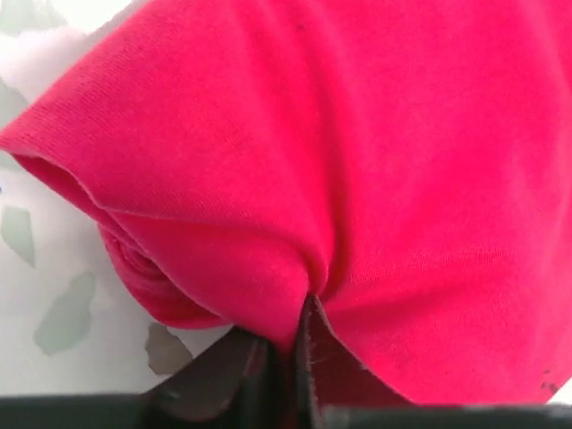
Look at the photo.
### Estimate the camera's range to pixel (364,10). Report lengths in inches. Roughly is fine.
5

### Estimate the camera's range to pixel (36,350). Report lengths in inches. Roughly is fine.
5

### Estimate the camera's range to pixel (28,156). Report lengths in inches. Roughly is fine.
4

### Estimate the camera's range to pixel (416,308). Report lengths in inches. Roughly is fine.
6

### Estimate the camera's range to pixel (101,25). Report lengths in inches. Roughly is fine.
4

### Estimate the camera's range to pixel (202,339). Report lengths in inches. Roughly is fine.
6

